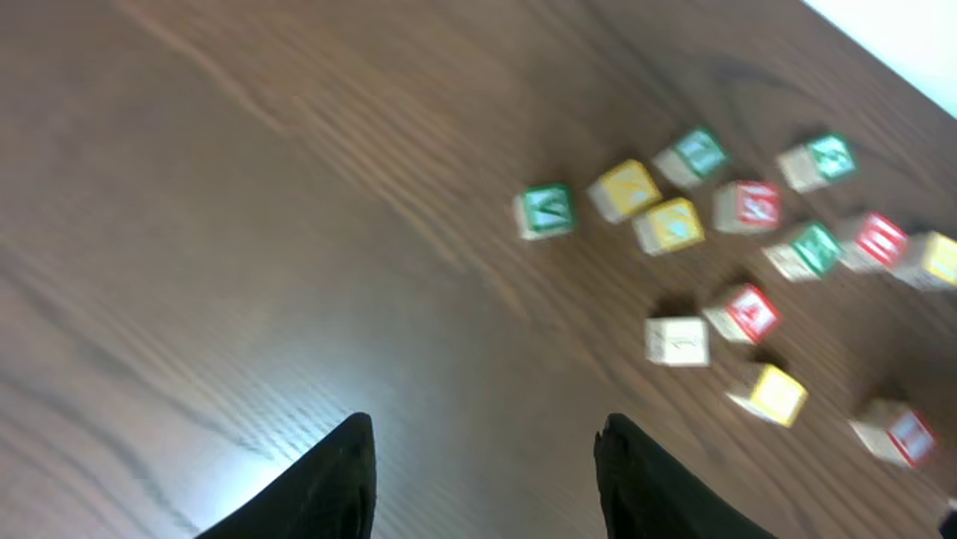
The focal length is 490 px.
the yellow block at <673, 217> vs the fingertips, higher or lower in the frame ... higher
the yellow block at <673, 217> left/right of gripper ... right
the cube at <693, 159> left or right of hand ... right
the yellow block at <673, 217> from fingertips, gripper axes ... right by 13.3 centimeters, down by 4.3 centimeters, forward by 24.8 centimeters
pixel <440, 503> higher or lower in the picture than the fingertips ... lower
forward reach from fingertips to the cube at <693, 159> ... 27.2 centimeters
